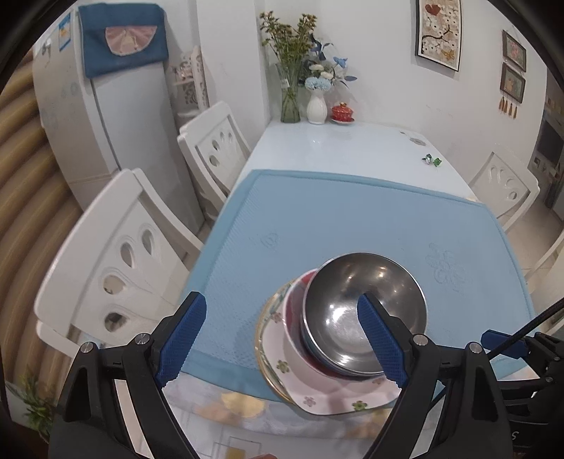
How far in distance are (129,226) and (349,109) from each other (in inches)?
37.49

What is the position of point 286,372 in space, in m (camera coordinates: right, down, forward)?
(0.007, 0.150, 0.204)

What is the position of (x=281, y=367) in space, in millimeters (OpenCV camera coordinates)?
(2, 145, 207)

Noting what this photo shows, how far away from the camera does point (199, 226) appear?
4.841 ft

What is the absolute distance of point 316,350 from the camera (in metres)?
0.148

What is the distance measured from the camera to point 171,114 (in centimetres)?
94.1

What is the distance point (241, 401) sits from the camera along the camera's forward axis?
21.0 centimetres

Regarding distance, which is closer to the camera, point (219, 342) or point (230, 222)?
point (219, 342)

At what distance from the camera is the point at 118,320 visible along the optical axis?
0.280m

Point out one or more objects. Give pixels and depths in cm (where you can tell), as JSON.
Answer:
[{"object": "steel bowl", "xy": [336, 312], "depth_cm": 19.4}, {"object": "blue mat", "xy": [353, 212], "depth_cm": 43.5}, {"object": "gold-rimmed plate", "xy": [269, 375], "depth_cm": 20.3}, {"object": "square pink floral plate", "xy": [317, 392], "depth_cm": 19.0}, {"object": "red lidded cup", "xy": [343, 113], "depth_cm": 82.5}, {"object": "fridge", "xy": [106, 123]}]

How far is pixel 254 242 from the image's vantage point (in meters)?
0.389

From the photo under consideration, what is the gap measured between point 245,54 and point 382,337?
0.930 metres

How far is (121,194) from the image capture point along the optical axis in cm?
30.9

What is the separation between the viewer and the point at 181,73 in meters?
0.676

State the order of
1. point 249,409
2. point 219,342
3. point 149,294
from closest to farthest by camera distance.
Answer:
point 249,409 → point 219,342 → point 149,294

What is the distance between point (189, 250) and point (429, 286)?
0.525 meters

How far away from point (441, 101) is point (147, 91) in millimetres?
1465

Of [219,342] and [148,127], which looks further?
[148,127]
